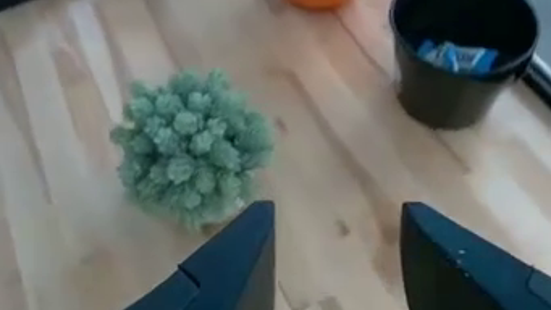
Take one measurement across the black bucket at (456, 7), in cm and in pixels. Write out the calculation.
Physical size ≈ 13.6 cm
Opposite edges: (397, 55), (535, 41)
Apparent size = √((535 - 397)² + (55 - 41)²) = 139 px
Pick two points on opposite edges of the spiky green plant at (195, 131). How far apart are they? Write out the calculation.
Physical size ≈ 14.1 cm
Opposite edges: (160, 214), (221, 73)
Apparent size = √((221 - 160)² + (214 - 73)²) = 154 px
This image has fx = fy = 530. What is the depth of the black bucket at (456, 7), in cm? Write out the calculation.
Distance = focal length × physical size / apparent size = 530 × 13.6 / 139 = 51.9 cm
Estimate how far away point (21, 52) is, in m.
0.680
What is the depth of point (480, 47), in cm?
57.5
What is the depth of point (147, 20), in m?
0.703
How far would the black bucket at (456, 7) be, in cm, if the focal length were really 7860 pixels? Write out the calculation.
Distance = focal length × physical size / apparent size = 7860 × 13.6 / 139 = 769.0 cm
